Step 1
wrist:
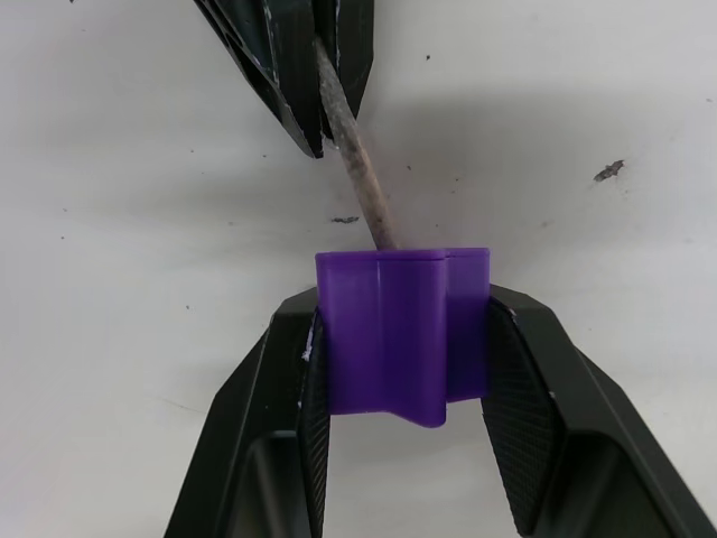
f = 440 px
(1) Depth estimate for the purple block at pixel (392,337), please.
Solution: 7.6 centimetres
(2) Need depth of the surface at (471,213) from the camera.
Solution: 9.8 centimetres
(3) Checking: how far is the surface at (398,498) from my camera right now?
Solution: 6.4 centimetres
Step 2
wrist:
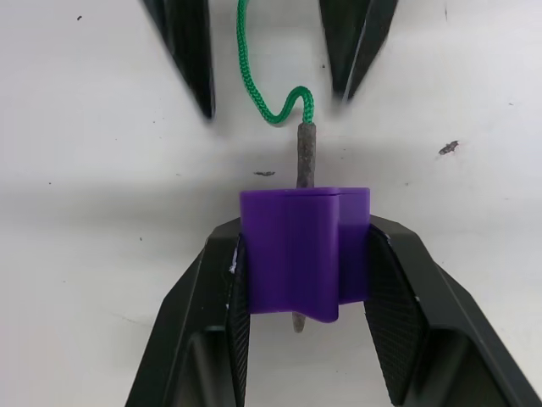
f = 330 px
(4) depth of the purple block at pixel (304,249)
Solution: 7.5 centimetres
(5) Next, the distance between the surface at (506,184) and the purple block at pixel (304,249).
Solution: 7.7 centimetres
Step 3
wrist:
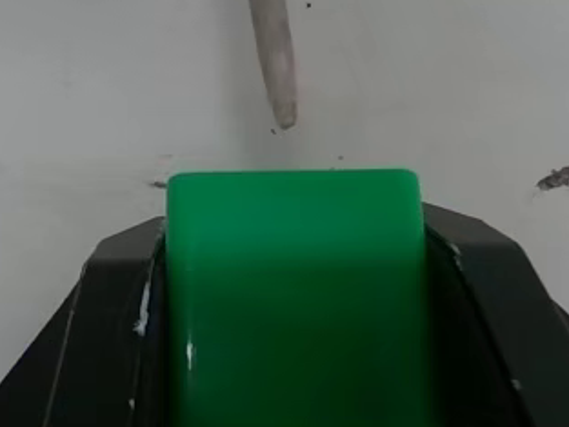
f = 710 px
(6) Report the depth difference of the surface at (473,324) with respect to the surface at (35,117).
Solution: -3.4 centimetres
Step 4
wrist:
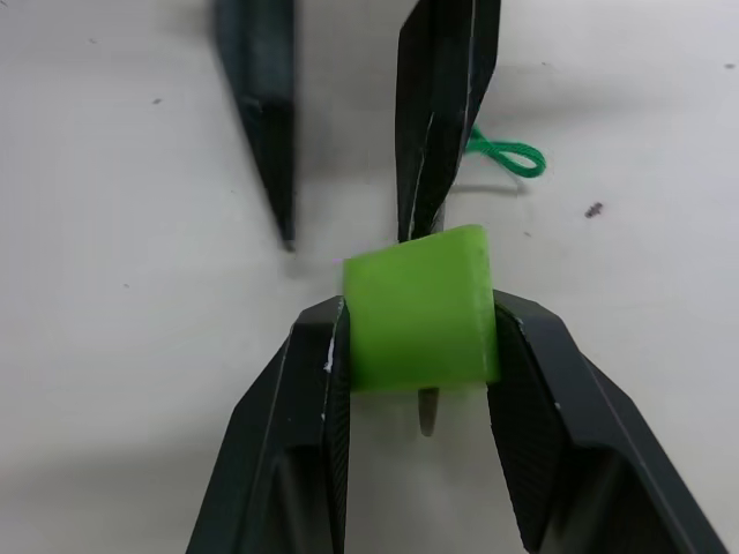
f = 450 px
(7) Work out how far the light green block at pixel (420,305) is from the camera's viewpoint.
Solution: 8.2 centimetres
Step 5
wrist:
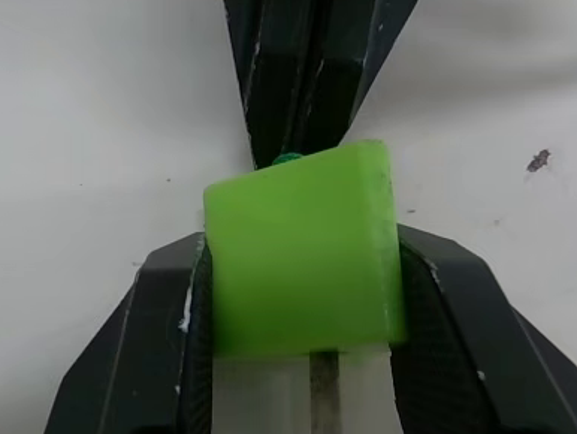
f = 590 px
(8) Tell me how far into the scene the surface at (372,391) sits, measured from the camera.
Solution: 9.8 centimetres
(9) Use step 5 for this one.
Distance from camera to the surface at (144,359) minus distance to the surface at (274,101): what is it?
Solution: -3.3 centimetres
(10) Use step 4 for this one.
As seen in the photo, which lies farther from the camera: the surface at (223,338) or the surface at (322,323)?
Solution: the surface at (223,338)
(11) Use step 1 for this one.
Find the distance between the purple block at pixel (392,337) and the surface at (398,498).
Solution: 2.5 centimetres
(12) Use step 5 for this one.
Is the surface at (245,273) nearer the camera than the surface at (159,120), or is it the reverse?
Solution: the surface at (245,273)
